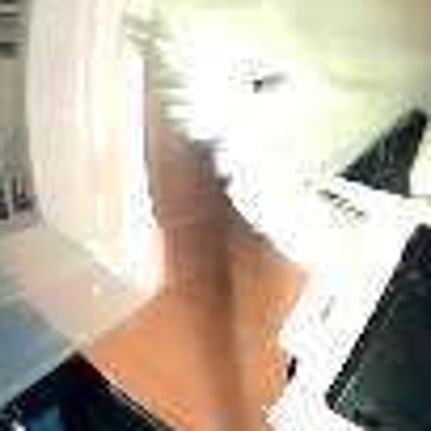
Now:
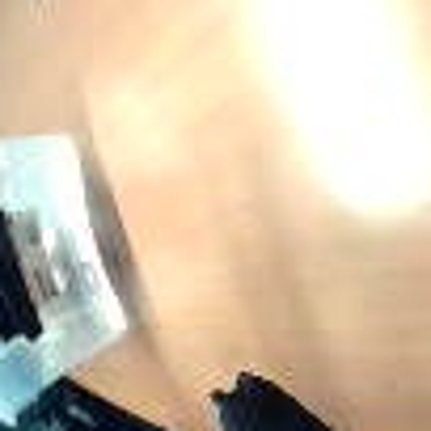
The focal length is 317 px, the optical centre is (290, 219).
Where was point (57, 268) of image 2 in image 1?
[47, 146]
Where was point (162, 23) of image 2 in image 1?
out of view
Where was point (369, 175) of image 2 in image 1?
out of view
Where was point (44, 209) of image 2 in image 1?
out of view
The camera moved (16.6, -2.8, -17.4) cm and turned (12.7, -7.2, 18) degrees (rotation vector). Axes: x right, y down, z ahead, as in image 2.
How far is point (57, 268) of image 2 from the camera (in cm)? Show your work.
Match in image 1: (47, 146)
Lens distortion: too large to triangulate
Depth by eye ≈ 28.8 cm
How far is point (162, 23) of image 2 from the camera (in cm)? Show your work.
Match in image 1: out of view, so can't triangulate
Depth by eye ≈ 19.9 cm
